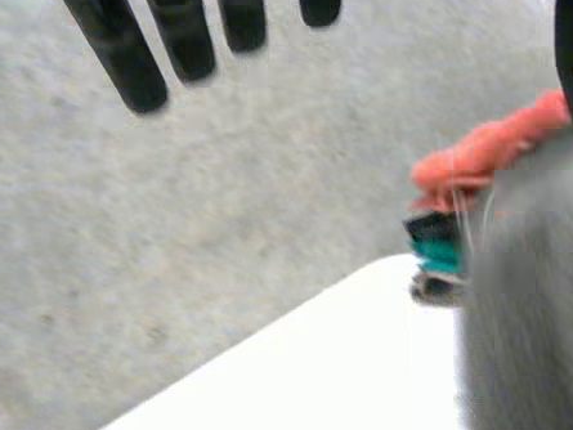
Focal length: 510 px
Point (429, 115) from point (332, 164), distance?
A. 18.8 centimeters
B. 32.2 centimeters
B
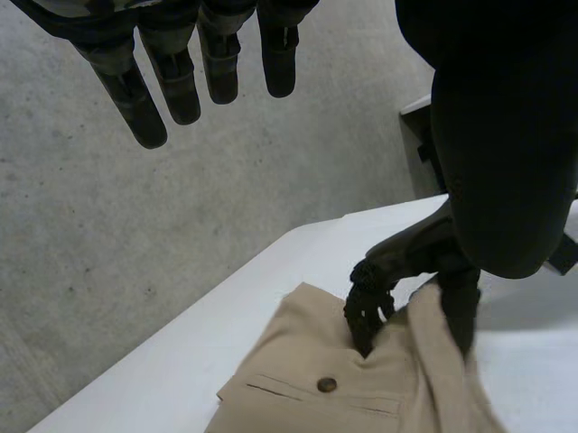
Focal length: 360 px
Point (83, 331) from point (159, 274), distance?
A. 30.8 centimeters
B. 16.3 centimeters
B
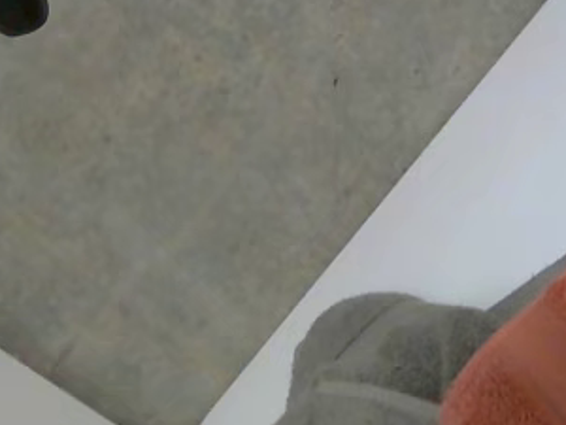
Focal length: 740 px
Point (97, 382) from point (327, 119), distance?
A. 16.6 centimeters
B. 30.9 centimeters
B
